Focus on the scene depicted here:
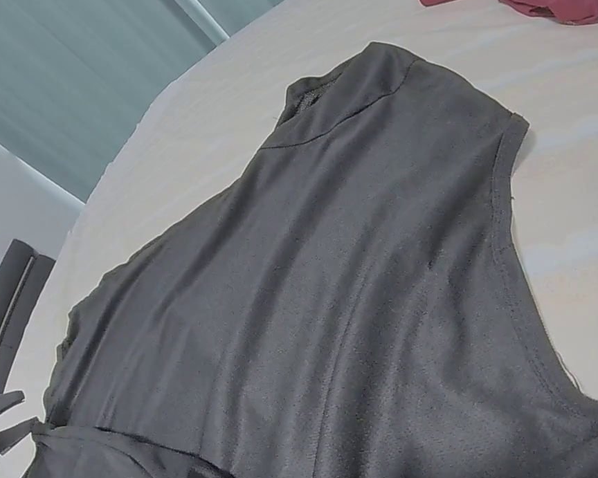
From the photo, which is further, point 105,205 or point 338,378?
point 105,205

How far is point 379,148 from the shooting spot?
0.254 meters

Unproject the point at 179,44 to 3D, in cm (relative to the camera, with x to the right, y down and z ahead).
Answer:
(-56.0, -87.7, 158.3)

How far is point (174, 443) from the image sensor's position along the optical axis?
21.8 centimetres

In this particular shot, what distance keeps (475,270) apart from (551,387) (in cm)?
6.6

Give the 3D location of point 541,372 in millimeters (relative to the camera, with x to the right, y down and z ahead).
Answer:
(94, 50, 112)

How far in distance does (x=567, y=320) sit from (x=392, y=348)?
0.080 m

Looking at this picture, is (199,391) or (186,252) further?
(186,252)

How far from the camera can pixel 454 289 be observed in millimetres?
156

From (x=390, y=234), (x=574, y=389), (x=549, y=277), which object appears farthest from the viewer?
(x=390, y=234)

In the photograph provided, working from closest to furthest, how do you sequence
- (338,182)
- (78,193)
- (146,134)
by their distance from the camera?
(338,182) < (146,134) < (78,193)

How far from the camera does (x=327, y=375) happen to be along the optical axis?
0.172 meters

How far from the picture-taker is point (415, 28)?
1.224ft

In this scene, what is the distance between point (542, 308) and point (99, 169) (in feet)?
8.367

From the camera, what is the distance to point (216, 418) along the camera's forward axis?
0.666 ft

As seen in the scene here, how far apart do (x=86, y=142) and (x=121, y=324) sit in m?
2.094

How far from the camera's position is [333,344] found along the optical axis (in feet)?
0.595

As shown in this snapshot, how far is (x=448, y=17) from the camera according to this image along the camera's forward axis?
1.135ft

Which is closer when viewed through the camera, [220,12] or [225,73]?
[225,73]

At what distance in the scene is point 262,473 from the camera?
16.2cm

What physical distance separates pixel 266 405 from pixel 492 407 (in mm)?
122

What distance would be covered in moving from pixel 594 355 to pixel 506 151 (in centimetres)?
11.9

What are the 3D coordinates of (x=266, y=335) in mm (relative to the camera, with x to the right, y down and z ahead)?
(-21, 58, 217)
